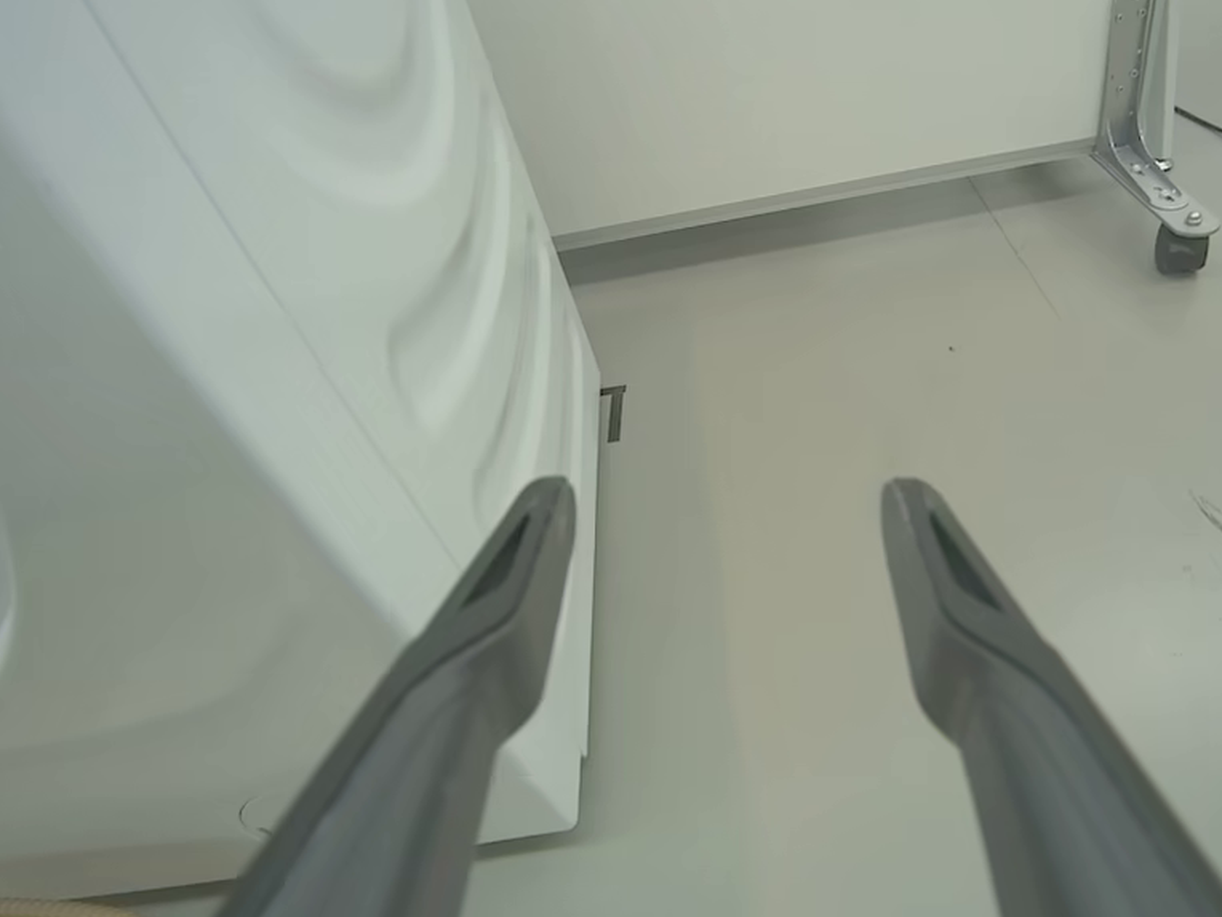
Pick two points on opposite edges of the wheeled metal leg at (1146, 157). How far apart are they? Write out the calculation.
True span ~ 26.2 cm
Opposite edges: (1109, 24), (1180, 273)
Apparent span = sqrt((1180 - 1109)**2 + (273 - 24)**2) = 259 px
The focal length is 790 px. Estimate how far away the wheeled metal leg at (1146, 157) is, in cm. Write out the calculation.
Depth = focal length * true span / apparent span = 790 * 26.2 / 259 = 79.9 cm
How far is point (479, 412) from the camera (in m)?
0.45
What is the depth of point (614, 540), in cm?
69.3
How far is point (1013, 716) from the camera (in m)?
0.07
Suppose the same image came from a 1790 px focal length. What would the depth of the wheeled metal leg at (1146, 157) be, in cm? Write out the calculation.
Depth = focal length * true span / apparent span = 1790 * 26.2 / 259 = 181.1 cm
